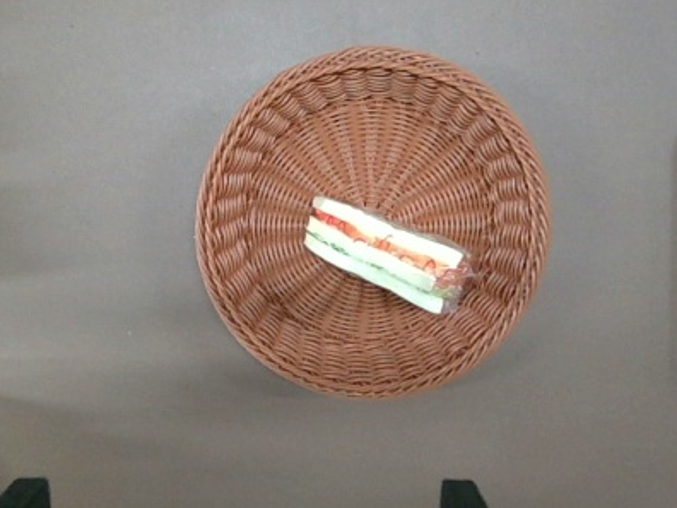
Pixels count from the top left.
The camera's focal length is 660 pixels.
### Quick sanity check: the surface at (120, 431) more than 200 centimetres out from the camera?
no

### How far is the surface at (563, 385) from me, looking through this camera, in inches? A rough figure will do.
25 inches

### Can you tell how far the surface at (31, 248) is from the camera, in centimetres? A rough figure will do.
60 centimetres

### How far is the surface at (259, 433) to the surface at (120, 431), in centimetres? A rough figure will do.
14 centimetres

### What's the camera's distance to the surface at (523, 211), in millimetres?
565 millimetres

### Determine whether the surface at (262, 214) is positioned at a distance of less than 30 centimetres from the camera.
no

